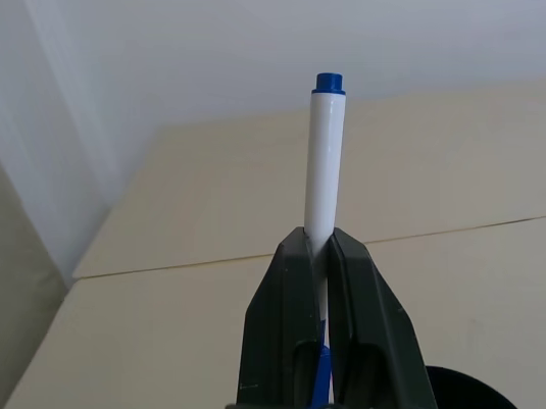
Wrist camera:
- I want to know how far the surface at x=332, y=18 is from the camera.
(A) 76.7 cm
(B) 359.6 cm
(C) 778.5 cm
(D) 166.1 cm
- A
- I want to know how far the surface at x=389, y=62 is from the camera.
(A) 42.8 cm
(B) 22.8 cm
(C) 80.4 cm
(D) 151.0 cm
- C
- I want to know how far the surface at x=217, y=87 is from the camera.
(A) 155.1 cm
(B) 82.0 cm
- B
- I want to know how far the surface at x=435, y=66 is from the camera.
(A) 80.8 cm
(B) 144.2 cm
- A
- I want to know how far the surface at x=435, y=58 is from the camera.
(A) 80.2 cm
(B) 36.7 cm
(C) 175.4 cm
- A
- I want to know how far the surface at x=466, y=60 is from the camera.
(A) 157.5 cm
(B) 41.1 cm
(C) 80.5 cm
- C
